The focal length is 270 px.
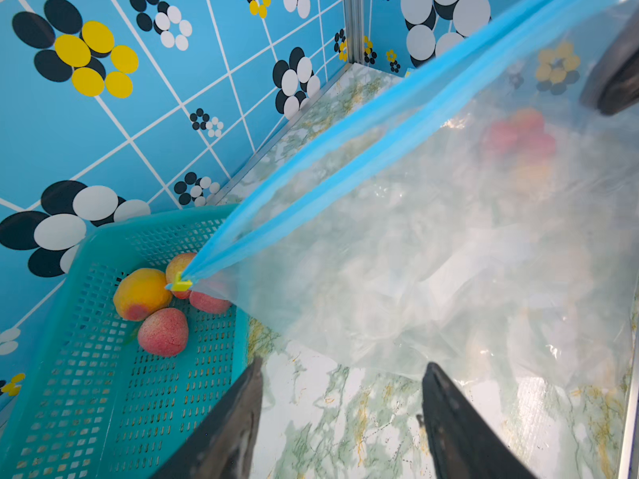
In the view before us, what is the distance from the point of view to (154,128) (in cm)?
45.9

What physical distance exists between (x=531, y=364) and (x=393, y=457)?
222 mm

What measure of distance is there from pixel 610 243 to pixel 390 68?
0.639 m

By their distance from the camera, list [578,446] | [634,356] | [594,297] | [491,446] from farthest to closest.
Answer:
1. [594,297]
2. [634,356]
3. [578,446]
4. [491,446]

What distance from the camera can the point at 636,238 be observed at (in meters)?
0.407

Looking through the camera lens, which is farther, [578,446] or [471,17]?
[471,17]

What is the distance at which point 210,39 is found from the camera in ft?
1.511

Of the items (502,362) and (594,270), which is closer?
(502,362)

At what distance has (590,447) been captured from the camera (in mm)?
315

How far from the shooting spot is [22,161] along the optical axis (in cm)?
35.3

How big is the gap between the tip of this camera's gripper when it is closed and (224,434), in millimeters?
42

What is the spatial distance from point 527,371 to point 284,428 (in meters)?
0.339

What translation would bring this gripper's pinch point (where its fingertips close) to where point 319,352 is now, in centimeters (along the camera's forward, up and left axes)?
(31.6, -11.3, 0.5)

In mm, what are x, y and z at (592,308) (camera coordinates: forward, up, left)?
(377, -97, -406)

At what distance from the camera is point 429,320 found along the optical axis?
1.338 ft

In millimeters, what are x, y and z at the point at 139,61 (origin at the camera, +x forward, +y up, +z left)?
(399, 245, 262)

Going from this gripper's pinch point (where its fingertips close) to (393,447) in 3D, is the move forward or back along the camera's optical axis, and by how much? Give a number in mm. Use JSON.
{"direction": "forward", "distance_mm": 252}

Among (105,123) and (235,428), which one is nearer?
(235,428)

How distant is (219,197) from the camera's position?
23.37 inches

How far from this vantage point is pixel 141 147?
18.01 inches

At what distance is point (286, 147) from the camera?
62.0 cm

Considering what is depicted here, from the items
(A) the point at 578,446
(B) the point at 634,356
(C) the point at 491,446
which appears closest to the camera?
(C) the point at 491,446

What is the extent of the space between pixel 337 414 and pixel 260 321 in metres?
0.170

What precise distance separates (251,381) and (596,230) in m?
0.600

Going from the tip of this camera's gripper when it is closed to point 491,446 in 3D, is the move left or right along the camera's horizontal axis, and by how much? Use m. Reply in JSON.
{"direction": "right", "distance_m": 0.033}

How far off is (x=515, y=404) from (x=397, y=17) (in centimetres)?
78.4

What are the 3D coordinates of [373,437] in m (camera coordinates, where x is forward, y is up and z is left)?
(0.358, -0.240, -0.072)
